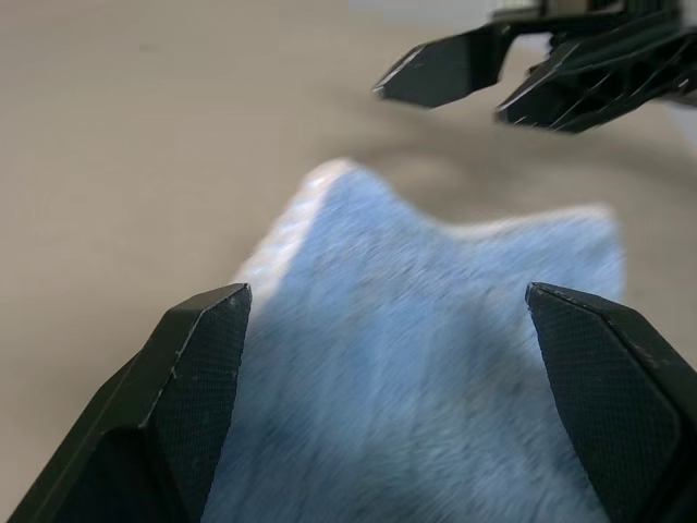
<question>What's the depth to the surface at (416, 323)?</question>
<answer>approx. 11.4cm</answer>
<question>Measured from the camera, is the surface at (432, 362) farther than the surface at (499, 58)?</question>
<answer>no</answer>
<question>Is it the case that the surface at (454, 287) lies farther from the camera than the surface at (644, 382)?</question>
<answer>yes</answer>
